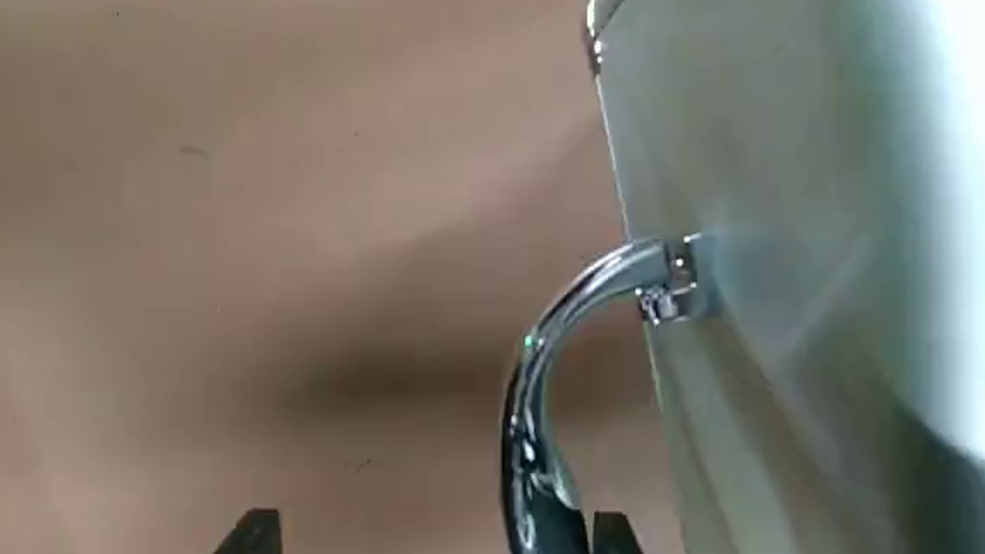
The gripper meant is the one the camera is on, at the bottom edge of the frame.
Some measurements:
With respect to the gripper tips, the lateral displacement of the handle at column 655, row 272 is 5.7 centimeters to the right.
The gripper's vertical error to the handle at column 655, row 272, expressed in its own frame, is 5.9 centimeters up.
